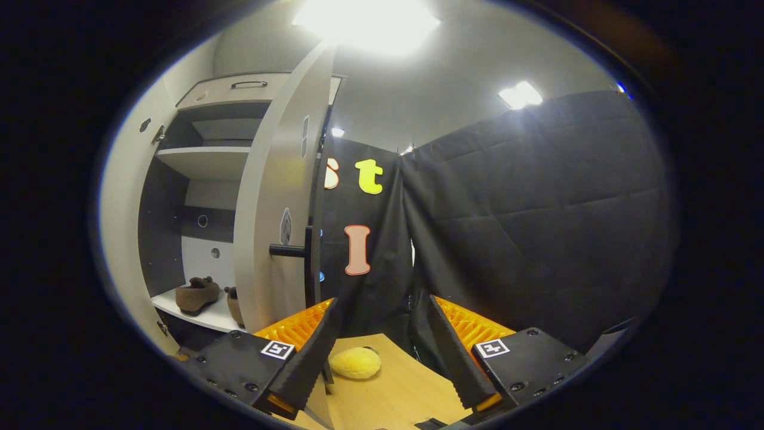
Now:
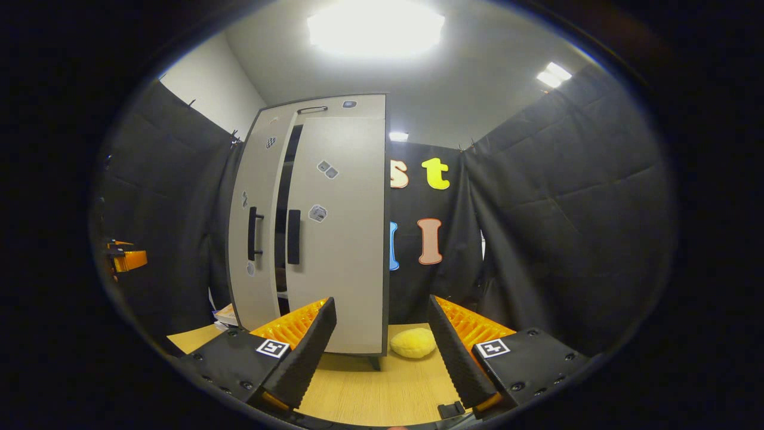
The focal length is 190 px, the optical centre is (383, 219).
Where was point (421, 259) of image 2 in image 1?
[348, 269]
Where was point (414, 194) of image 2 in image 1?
[343, 197]
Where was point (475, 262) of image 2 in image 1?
[405, 273]
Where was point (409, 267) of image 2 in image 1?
[335, 278]
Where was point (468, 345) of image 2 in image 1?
on the gripper
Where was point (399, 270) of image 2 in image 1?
[325, 281]
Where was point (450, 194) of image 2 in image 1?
[382, 200]
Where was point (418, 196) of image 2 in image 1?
[347, 200]
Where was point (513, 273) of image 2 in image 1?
[449, 286]
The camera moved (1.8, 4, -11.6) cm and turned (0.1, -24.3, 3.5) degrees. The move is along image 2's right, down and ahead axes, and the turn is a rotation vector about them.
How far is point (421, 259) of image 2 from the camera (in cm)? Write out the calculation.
In image 1: (348, 269)
Lens distortion: too large to triangulate
Depth: about 105.1 cm
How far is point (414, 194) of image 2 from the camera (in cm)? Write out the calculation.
In image 1: (343, 197)
Lens distortion: small
Corrected for the turn = (343, 197) rotated by (-0.1, 24.3, -3.5) degrees = (423, 197)
Shift in x = 423 - 414 = 9 px, too small to triangulate
Depth: about 112.6 cm
